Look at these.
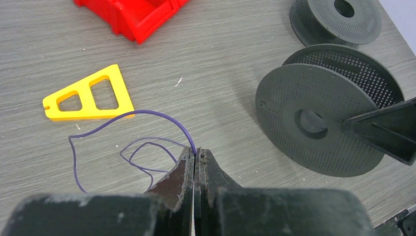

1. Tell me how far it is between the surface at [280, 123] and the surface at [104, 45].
Estimated: 13.3 in.
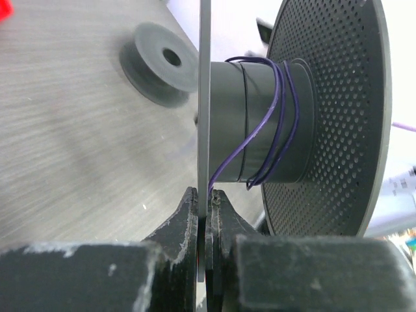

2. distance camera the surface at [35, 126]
17.0 in or so.
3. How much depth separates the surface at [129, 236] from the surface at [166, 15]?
Roughly 17.0 in.
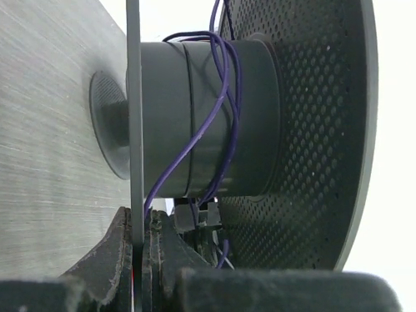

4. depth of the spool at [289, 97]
6.3 in from the camera.
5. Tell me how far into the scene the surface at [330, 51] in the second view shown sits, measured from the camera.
I'd estimate 5.6 in.
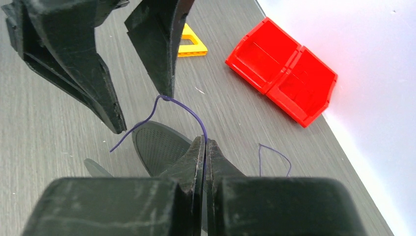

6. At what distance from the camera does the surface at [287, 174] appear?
Somewhere near 17.4 in.
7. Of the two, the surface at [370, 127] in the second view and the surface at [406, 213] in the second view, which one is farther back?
The surface at [406, 213] in the second view is further.
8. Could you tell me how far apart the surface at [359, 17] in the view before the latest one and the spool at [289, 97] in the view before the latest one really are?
About 1.8 in, straight-line.
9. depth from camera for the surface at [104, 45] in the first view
Maybe 17.0 in.
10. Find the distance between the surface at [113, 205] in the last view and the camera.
I'd say 1.2 in.
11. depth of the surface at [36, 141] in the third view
Close to 15.0 in.
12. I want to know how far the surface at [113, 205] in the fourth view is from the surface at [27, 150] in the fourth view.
It comes to 14.6 in.
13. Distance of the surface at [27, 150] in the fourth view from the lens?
That's 11.9 in.
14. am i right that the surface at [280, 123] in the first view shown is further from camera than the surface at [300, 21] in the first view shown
No.
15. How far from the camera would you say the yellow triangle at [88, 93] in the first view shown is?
It's roughly 14.9 in from the lens.
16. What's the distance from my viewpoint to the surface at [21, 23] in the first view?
16.0 in.
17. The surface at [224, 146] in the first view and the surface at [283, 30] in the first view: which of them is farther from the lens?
Probably the surface at [283, 30] in the first view.
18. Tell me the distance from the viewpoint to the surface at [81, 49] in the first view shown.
Roughly 16.5 in.
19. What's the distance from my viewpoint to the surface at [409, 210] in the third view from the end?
Looks like 19.8 in.
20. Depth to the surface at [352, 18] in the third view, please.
Somewhere near 4.8 in.
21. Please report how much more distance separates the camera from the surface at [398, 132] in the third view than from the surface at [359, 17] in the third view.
by 28.4 in
